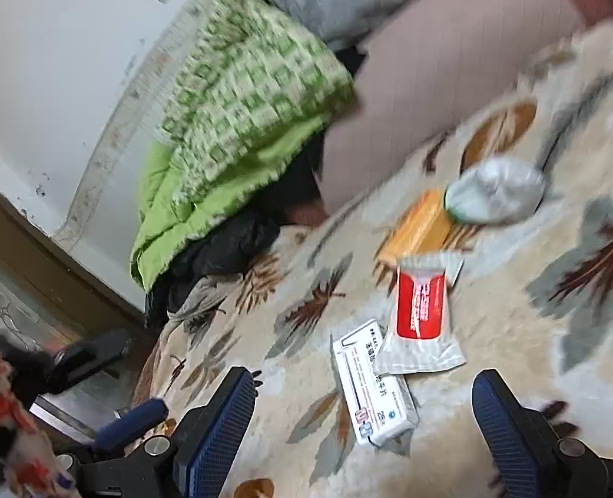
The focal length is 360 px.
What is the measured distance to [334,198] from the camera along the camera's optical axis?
68.0 cm

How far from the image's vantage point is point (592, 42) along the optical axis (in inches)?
14.30

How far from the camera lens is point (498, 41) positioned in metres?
0.469

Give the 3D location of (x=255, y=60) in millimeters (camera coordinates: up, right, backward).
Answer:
(365, -109, -635)

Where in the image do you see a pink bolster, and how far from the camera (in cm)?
(428, 65), 53.0 cm

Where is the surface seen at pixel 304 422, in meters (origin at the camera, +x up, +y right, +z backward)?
(-0.175, -0.006, -0.338)

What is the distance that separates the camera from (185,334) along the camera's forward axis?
0.798 meters

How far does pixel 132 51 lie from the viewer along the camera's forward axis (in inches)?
33.26

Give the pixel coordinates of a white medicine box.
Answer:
[374,391]

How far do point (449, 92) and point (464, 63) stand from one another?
2.31 inches

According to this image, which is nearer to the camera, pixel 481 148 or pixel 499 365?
pixel 499 365

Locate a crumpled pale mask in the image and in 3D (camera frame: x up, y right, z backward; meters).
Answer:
[496, 192], at (0.052, 0.164, -0.283)

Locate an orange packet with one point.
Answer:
(420, 228)

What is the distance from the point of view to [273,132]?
631 millimetres

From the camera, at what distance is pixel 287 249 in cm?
71.5

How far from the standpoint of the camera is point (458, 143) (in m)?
0.477

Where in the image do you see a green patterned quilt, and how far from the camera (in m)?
(228, 106), 0.661 m

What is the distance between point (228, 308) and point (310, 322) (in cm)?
30.6

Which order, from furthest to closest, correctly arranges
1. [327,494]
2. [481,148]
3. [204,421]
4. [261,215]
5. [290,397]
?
[261,215]
[481,148]
[290,397]
[327,494]
[204,421]

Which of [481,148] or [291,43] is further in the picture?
[291,43]

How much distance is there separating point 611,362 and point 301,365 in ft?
1.072

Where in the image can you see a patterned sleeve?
(28, 447)

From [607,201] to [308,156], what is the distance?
1.701 feet
